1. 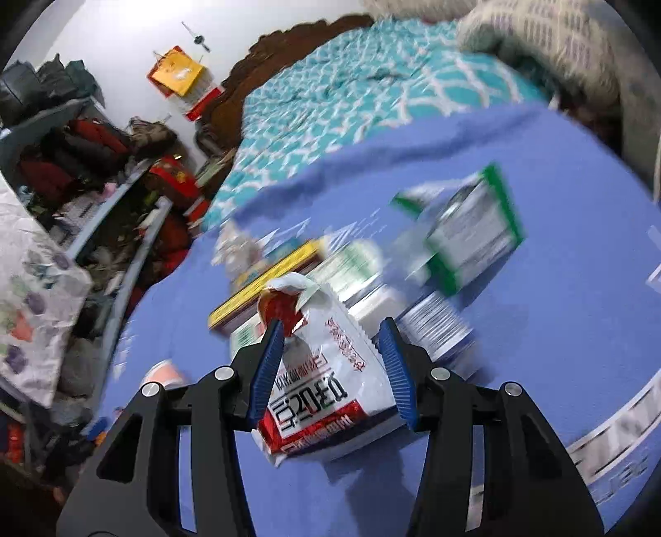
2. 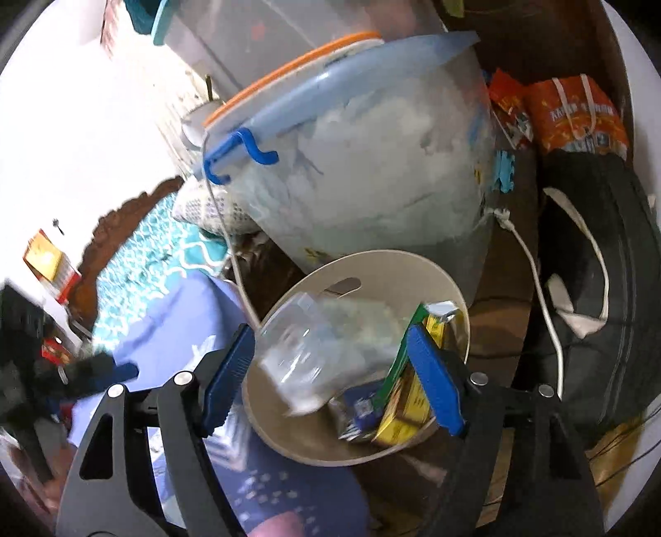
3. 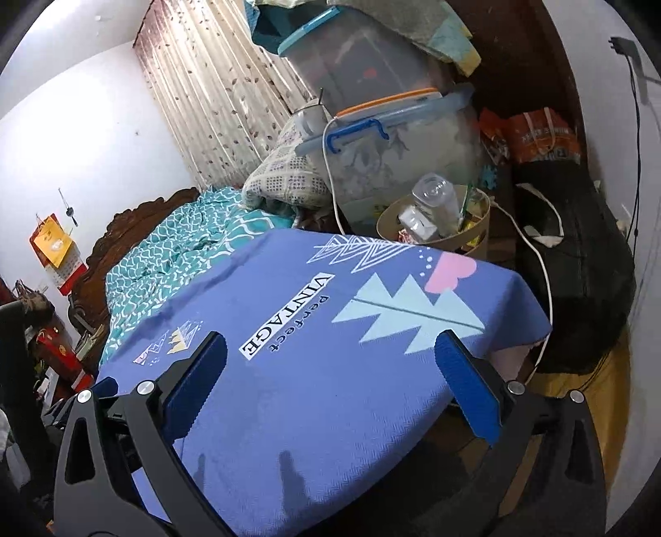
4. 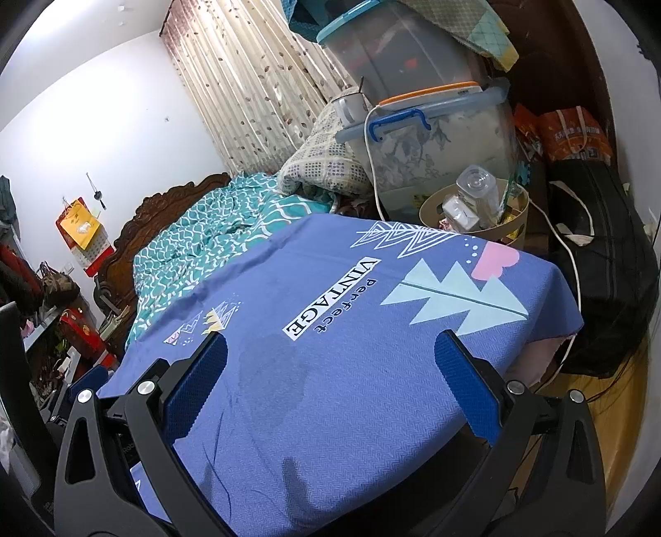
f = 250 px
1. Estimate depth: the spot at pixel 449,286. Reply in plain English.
Estimated at 10.3 in.
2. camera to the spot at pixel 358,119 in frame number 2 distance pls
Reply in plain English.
Depth: 7.3 in.
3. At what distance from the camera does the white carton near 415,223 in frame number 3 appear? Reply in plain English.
I'd say 15.6 in.
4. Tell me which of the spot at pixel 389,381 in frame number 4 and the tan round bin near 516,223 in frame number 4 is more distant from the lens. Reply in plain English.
Looks like the tan round bin near 516,223 in frame number 4.
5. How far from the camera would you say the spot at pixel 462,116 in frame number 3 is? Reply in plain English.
That's 17.4 in.
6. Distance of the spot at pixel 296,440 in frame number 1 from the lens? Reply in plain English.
4.0 in from the camera.
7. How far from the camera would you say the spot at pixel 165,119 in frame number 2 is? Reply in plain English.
The camera is 61.1 in from the spot at pixel 165,119 in frame number 2.
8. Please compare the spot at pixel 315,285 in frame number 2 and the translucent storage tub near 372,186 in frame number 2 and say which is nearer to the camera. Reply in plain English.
The translucent storage tub near 372,186 in frame number 2 is the nearer one.
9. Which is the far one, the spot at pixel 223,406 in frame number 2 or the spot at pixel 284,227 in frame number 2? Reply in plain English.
The spot at pixel 284,227 in frame number 2 is further.
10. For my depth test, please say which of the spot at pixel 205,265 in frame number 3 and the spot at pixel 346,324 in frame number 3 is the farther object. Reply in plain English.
Probably the spot at pixel 205,265 in frame number 3.
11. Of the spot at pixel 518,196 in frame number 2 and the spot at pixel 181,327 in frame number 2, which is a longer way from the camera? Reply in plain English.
The spot at pixel 518,196 in frame number 2 is the farther one.
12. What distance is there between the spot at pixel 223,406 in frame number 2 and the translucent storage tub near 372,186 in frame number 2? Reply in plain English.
Looks like 8.7 in.
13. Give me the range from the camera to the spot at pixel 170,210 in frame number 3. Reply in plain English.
It's roughly 81.2 in from the lens.
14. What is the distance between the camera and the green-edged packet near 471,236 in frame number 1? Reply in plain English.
It's about 5.4 in away.
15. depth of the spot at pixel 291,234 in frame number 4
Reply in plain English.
I'd estimate 26.5 in.
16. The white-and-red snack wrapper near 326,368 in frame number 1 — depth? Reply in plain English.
About 4.4 in from the camera.
